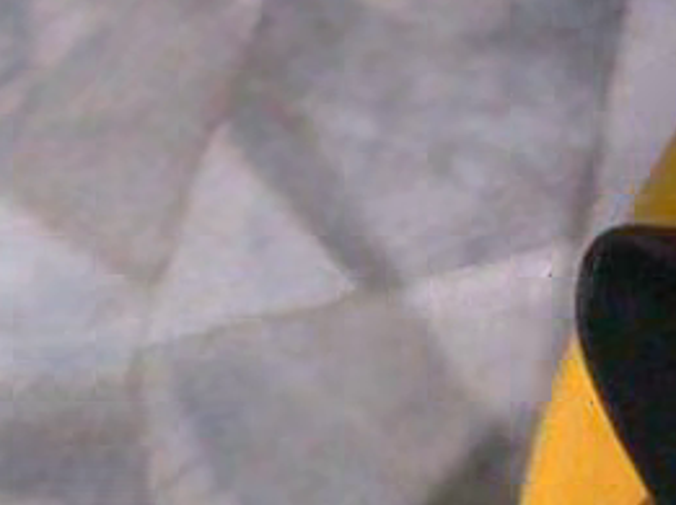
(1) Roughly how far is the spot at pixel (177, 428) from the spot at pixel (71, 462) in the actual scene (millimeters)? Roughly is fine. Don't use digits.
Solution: Seventy-five millimetres
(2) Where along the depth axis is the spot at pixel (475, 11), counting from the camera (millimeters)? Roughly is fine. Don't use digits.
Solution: Nine hundred three millimetres
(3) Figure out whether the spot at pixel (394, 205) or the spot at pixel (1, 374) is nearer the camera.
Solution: The spot at pixel (1, 374)
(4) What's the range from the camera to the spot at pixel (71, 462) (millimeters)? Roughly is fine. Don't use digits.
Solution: Six hundred ninety-three millimetres
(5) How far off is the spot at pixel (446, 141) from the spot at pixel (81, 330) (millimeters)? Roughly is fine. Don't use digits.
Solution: Three hundred twenty-seven millimetres
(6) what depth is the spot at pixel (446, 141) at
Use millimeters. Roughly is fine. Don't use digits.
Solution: Eight hundred fifty-three millimetres
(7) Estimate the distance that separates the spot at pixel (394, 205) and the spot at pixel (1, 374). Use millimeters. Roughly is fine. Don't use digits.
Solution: Three hundred twenty-one millimetres
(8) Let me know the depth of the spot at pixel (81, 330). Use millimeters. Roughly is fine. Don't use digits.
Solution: Seven hundred twenty-six millimetres
